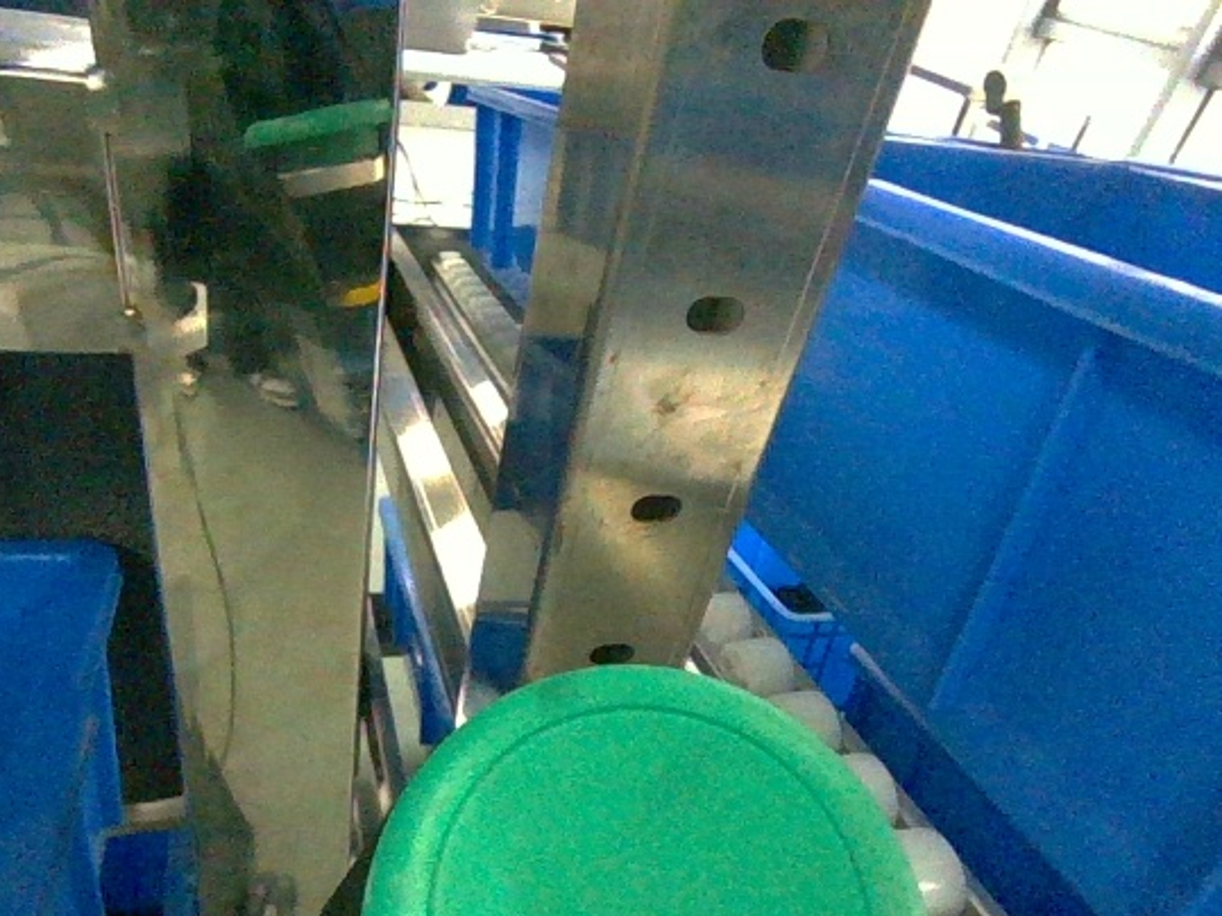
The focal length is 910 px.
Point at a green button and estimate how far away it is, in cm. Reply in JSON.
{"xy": [640, 885], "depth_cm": 6.7}
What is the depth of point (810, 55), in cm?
15.2
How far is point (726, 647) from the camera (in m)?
0.40
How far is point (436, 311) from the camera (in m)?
0.72
